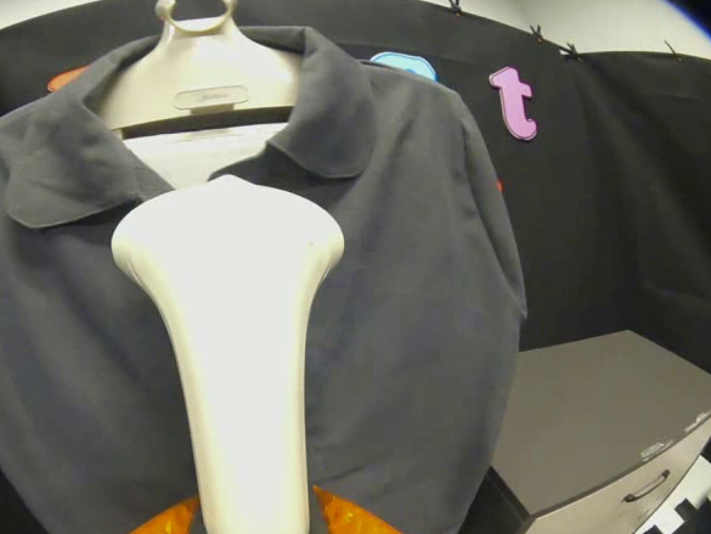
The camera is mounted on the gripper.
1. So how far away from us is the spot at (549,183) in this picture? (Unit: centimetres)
124.5 cm
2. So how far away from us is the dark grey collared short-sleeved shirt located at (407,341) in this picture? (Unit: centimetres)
31.5 cm
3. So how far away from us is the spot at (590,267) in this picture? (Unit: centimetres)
136.9 cm
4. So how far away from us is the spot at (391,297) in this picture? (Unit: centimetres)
30.9 cm
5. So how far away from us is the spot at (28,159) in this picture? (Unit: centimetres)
20.5 cm
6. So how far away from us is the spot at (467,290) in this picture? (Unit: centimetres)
33.2 cm
